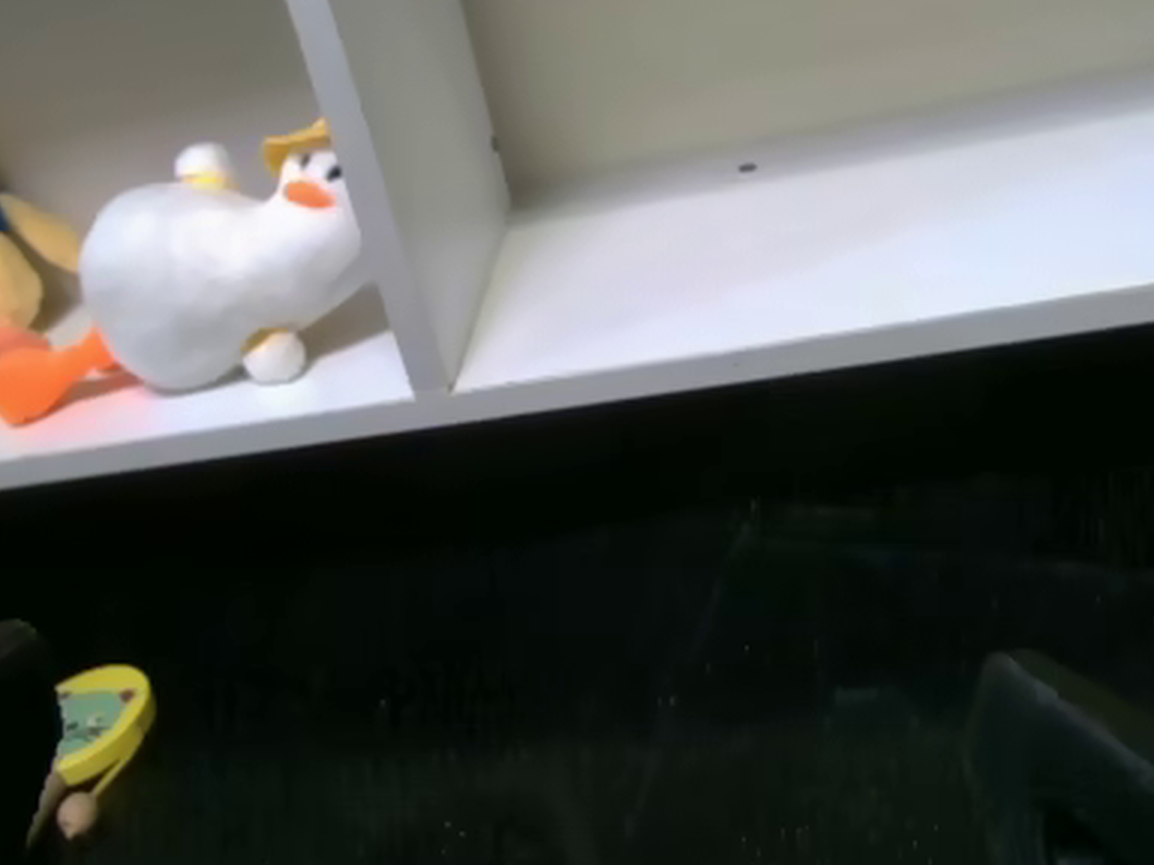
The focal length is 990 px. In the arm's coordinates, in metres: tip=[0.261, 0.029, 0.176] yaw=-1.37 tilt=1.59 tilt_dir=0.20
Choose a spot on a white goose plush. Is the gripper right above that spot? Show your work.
White goose plush: at (217, 268)
Spot straight below the gripper: below the image
Error right in the image ~ -0.123 m
Error up in the image ~ 0.238 m
Image right, in the arm's axes = (cos(yaw), sin(yaw)) = (cos(-1.37), sin(-1.37)) = (0.199, -0.980)
Image up, in the arm's axes = (-sin(yaw), cos(yaw)) = (0.980, 0.199)
Move = error right * image right + error up * image up = -0.123 * (0.199, -0.980) + 0.238 * (0.980, 0.199) = (0.209, 0.168) m
Goal = tip + move = (0.261, 0.029) + (0.209, 0.168) = (0.470, 0.197) m
Distance to move = sqrt(0.209**2 + 0.168**2) = 0.268 m
Lined up (within 0.02 m)? 0.268 >= 0.02, so no
